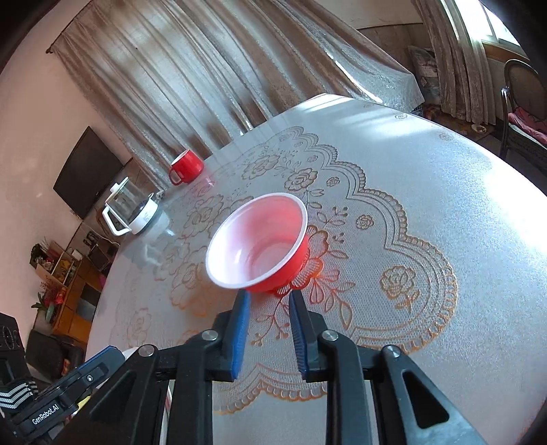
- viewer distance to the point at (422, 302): 0.130 meters
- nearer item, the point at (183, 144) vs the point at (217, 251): the point at (217, 251)
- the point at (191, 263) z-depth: 0.331 meters
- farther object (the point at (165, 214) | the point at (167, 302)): the point at (165, 214)
